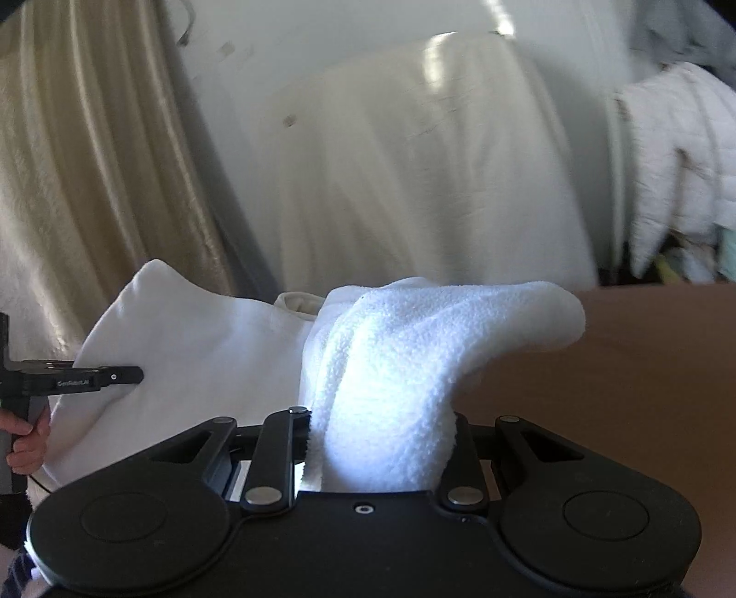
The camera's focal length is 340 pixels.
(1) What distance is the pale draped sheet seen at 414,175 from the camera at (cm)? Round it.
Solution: roughly 73 centimeters
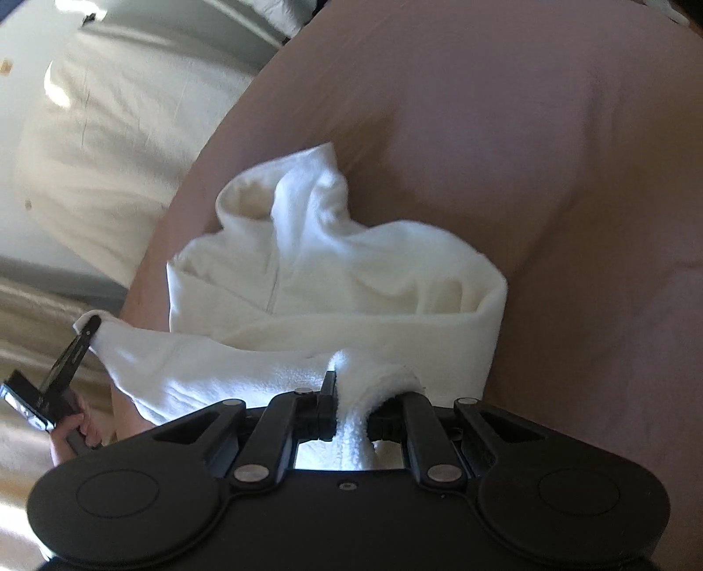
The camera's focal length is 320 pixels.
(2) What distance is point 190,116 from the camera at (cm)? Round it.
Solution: roughly 77 centimeters
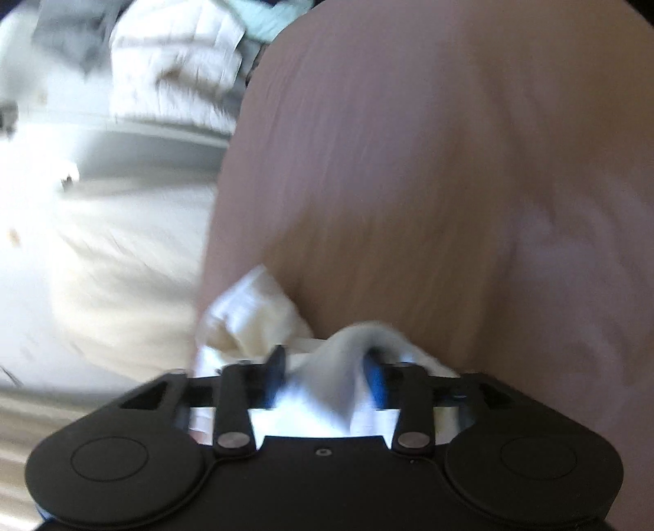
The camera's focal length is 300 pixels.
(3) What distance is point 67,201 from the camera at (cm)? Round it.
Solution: roughly 72 centimeters
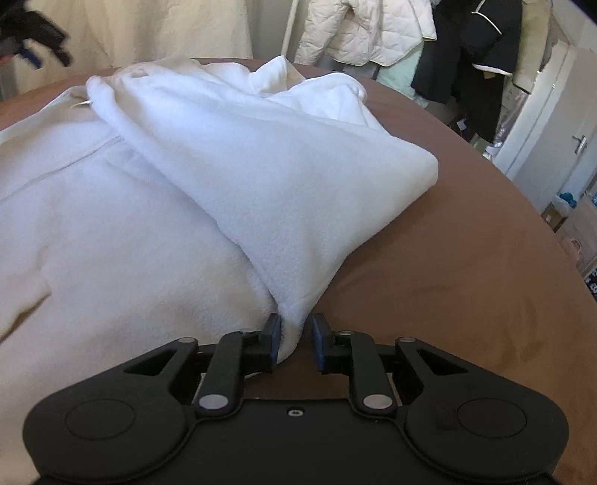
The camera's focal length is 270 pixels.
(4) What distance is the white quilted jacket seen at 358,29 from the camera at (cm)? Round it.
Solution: roughly 84 centimeters
